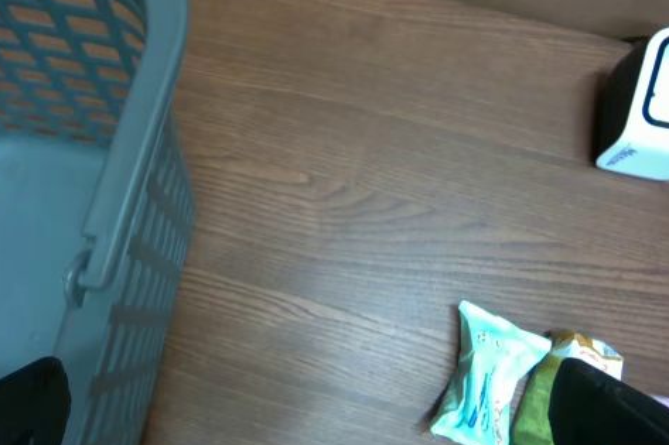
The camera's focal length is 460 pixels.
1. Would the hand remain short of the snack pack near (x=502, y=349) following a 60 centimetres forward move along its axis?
nope
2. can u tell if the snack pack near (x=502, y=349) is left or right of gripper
right
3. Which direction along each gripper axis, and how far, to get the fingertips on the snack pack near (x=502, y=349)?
17.9 centimetres right, 21.0 centimetres down, 24.7 centimetres forward
